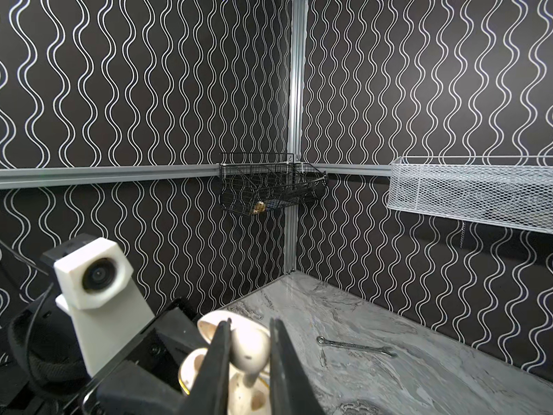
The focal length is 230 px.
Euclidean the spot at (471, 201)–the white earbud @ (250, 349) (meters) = 0.593
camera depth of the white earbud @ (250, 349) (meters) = 0.076
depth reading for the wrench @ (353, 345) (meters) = 0.596
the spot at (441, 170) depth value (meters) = 0.537
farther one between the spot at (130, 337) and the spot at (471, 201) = spot at (471, 201)
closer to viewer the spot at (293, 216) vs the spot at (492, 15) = spot at (492, 15)
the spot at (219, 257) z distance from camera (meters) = 0.727
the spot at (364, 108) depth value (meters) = 0.758
